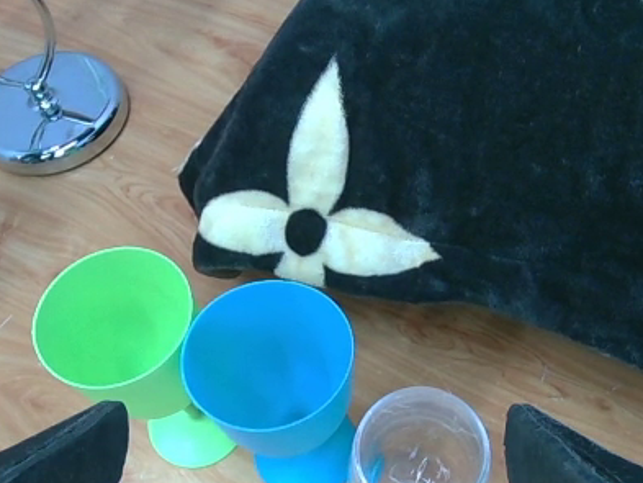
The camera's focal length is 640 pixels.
Taking leftward in the camera view as positive, is the sideways position of the green cup at (x=113, y=315) minus that of the gripper positive or negative?

positive

Which object has less sideways clearance from the picture's right border, the blue cup at (x=270, y=347) or the green cup at (x=113, y=315)?

the blue cup

